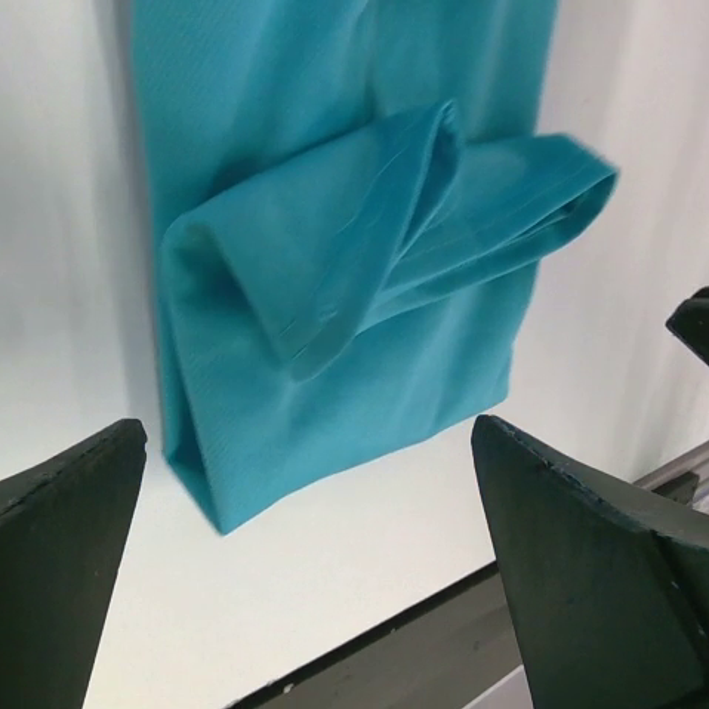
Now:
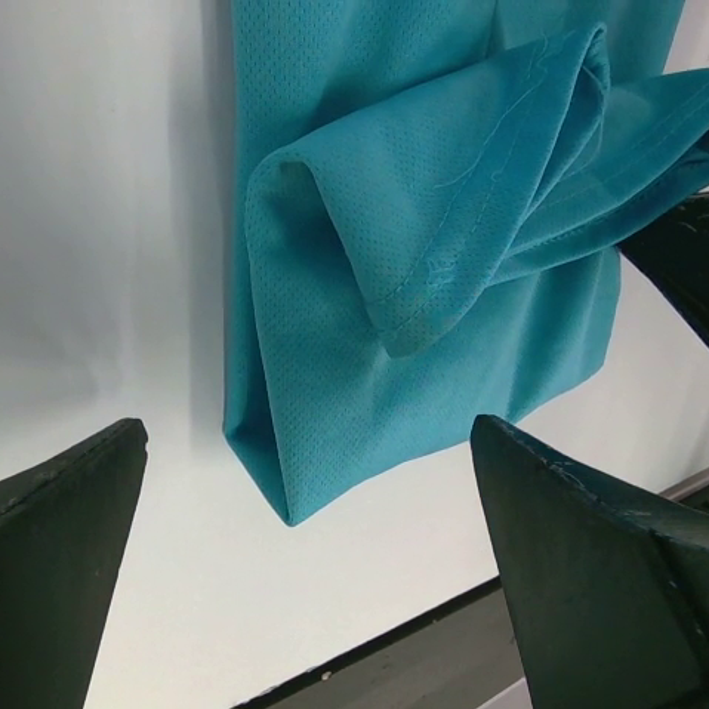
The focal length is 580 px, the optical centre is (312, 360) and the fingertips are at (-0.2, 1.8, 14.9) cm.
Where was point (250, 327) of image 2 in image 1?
[175, 361]
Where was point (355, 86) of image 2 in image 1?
[251, 154]
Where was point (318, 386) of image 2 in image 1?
[236, 409]
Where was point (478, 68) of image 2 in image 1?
[357, 135]
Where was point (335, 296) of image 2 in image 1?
[246, 331]
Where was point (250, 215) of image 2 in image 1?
[166, 267]
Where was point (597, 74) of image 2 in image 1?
[451, 140]
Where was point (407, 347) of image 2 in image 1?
[304, 373]
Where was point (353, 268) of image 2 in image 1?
[255, 308]
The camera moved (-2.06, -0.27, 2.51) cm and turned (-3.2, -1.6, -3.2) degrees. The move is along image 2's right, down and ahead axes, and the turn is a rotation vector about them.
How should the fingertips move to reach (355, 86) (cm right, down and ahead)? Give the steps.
In image 1: (251, 154)
Lens distortion: small
With the camera's turn undone = (251, 154) rotated by (3.2, 1.6, 3.2) degrees = (279, 115)
Disparity in x = 279 - 355 = -76 px
Pixels from centre = 279 - 312 = -33 px
Depth = (focal length * move right - pixels from centre * move ahead) / disparity = (580 * (-2.06) - (-33) * 2.51) / (-76) = (-1194.8 - (-82.83)) / (-76) = -1111.97 / (-76) = 14.6 cm
Right of the camera = (x - centre x) * depth / focal length = (355 - 312) * 14.6 / 580 = 1.1 cm
Down from the camera = (y - centre y) * depth / focal length = (86 - 360) * 14.6 / 580 = -6.9 cm
Offset = (right, down, depth) - fingertips = (1.1, -6.9, 14.6) - (-0.2, 1.8, 14.9) = (1.3, -8.7, -0.3) cm
If I closed now, would that point be between the fingertips? no
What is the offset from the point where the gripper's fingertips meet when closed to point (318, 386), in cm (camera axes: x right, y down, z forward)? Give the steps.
In image 1: (236, 409)
Lens distortion: small
With the camera's turn undone = (236, 409) rotated by (3.2, 1.6, 3.2) degrees = (251, 373)
Disparity in x = 251 - 318 = -67 px
Pixels from centre = 251 - 312 = -61 px
Depth = (focal length * move right - pixels from centre * move ahead) / disparity = (580 * (-2.06) - (-61) * 2.51) / (-67) = (-1194.8 - (-153.11)) / (-67) = -1041.69 / (-67) = 15.5 cm
Right of the camera = (x - centre x) * depth / focal length = (318 - 312) * 15.5 / 580 = 0.2 cm
Down from the camera = (y - centre y) * depth / focal length = (386 - 360) * 15.5 / 580 = 0.7 cm
Offset = (right, down, depth) - fingertips = (0.2, 0.7, 15.5) - (-0.2, 1.8, 14.9) = (0.4, -1.1, 0.6) cm
If I closed now, would that point be between the fingertips? maybe
